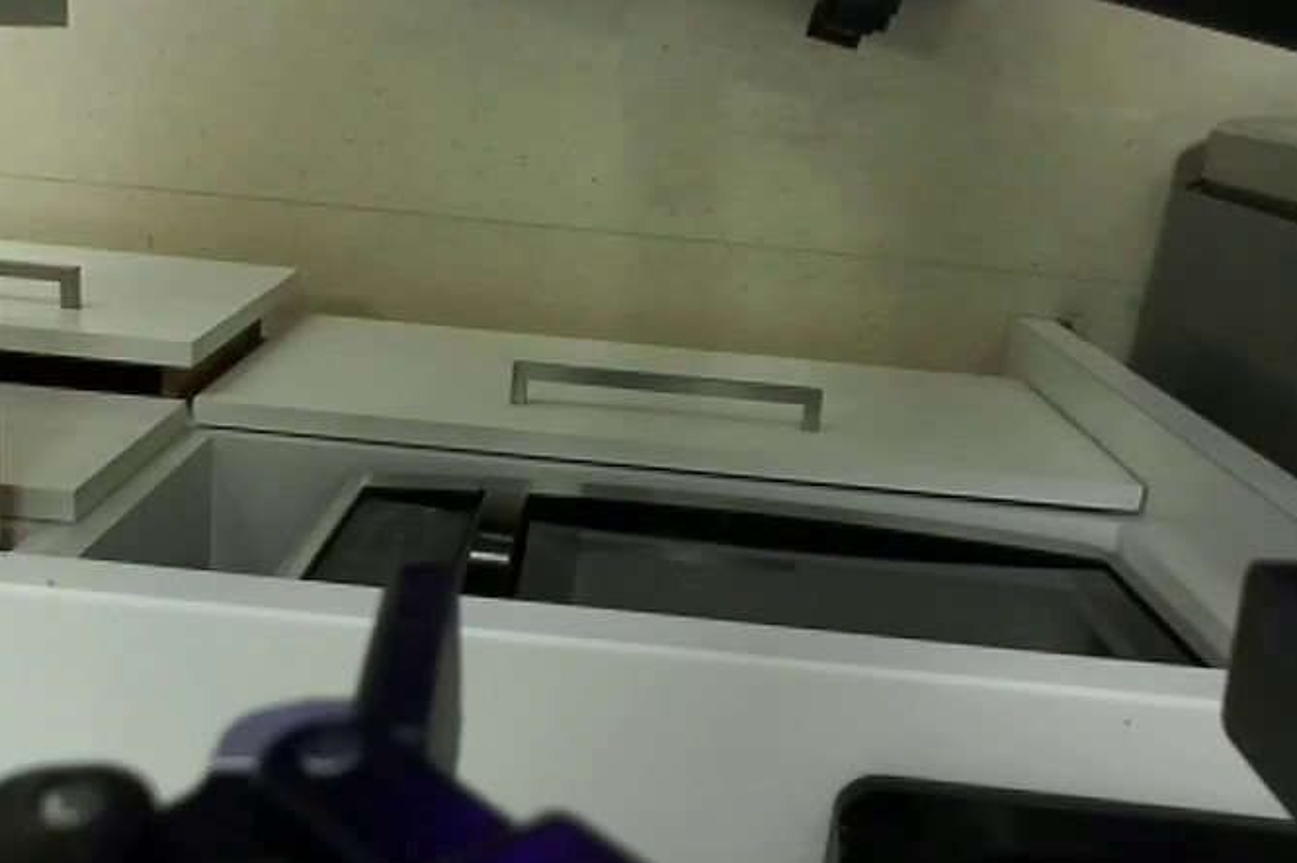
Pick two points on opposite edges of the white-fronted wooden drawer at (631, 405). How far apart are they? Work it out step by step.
Physical size ≈ 70.6 cm
Opposite edges: (234, 369), (1098, 448)
Size in pixels = √((1098 − 234)² + (448 − 369)²) = 868 px
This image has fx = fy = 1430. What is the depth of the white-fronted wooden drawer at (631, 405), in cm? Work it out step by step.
Distance = focal length × physical size / size in pixels = 1430 × 70.6 / 868 = 116.3 cm
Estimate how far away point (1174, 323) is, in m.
1.410
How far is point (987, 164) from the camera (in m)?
1.454
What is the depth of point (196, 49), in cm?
146.5
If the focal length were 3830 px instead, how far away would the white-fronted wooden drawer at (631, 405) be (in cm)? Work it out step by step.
Distance = focal length × physical size / size in pixels = 3830 × 70.6 / 868 = 311.5 cm
